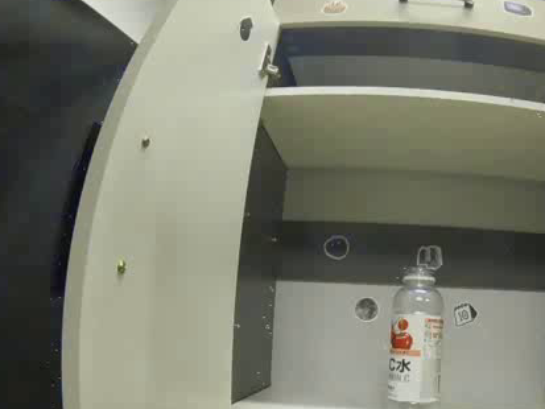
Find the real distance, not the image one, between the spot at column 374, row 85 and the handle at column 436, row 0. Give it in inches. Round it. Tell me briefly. Around 8 inches.
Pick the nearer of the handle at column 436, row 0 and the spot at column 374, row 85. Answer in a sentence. The handle at column 436, row 0 is in front.
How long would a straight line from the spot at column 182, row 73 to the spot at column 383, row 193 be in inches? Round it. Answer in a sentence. The distance is about 19 inches.
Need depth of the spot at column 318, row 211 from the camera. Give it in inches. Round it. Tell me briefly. 28 inches.
